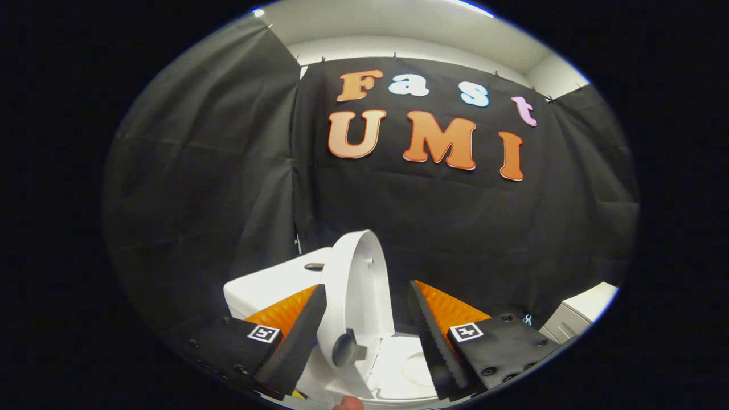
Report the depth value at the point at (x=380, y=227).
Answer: 108.3 centimeters.
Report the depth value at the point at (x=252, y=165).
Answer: 89.9 centimeters.
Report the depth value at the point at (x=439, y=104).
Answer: 92.3 centimeters.
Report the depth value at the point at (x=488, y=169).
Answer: 87.6 centimeters.
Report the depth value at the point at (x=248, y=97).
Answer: 71.8 centimeters.
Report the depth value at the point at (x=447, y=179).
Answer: 94.5 centimeters.
